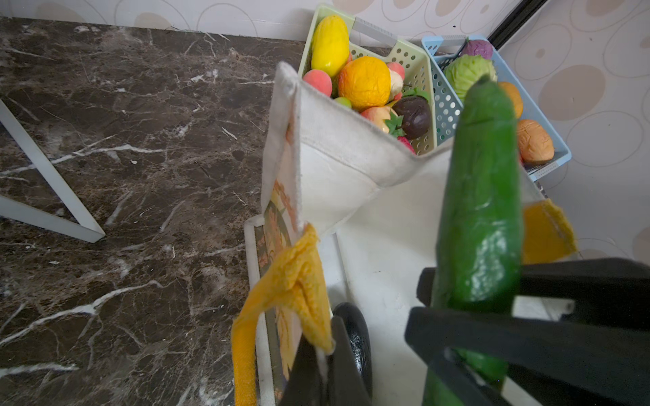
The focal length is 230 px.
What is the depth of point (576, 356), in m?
0.059
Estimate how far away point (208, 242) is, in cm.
27.3
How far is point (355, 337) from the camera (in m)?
0.248
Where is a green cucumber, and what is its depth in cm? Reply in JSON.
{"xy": [481, 223], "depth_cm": 8.1}
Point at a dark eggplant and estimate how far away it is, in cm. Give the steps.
Location: (411, 106)
Endpoints: (406, 96), (423, 134)
Span in the image = √((423 − 406)² + (134 − 96)²) = 42 px
True span ≈ 5.7 cm
Depth = focal length × true span / span in the image = 230 × 5.7 / 42 = 31.2 cm
